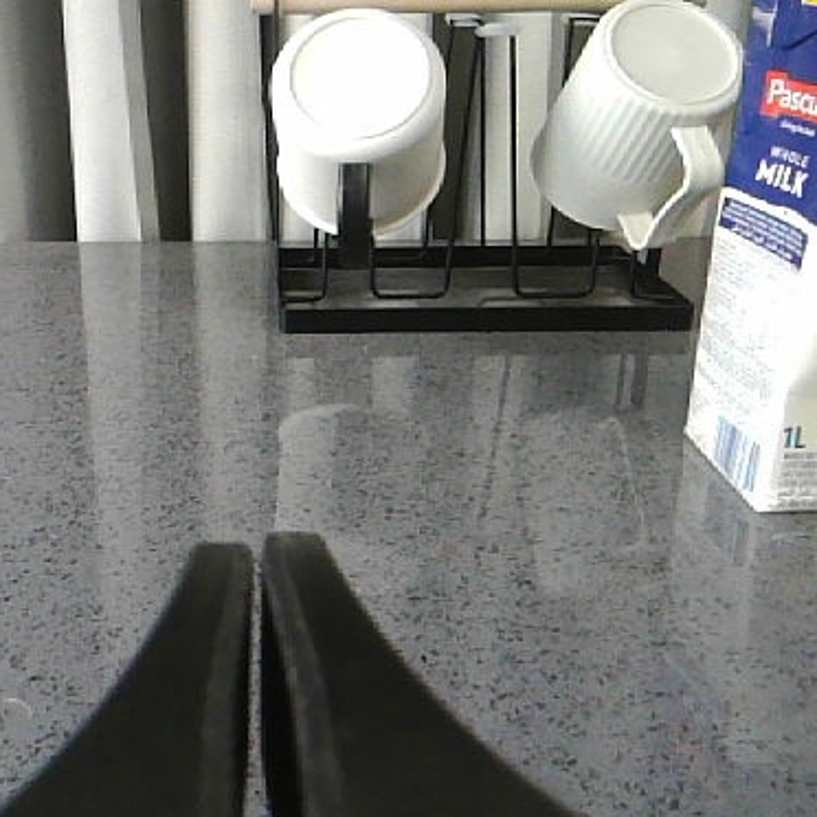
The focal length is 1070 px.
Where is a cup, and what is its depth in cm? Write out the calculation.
Pixel: (627, 157)
Endpoints: (595, 227), (703, 11)
Size in pixels = √((703 - 595)² + (227 - 11)²) = 241 px
Real size ≈ 11.8 cm
Depth = focal length × real size / size in pixels = 1070 × 11.8 / 241 = 52.4 cm
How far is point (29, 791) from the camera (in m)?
0.070
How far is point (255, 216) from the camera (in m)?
0.775
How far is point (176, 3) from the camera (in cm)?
75.3
